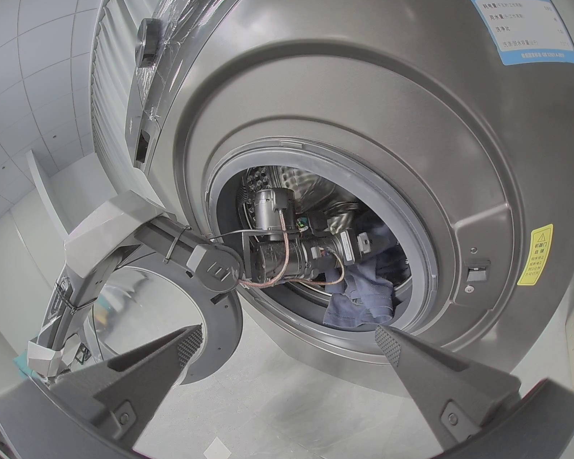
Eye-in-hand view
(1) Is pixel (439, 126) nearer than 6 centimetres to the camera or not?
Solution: No.
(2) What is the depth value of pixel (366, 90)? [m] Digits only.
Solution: 0.091
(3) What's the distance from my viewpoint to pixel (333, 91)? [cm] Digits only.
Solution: 10.2
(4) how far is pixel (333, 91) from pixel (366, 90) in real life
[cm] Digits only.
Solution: 2.1
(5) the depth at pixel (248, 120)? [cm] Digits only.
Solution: 15.0
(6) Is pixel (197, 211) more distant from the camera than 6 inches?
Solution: Yes.
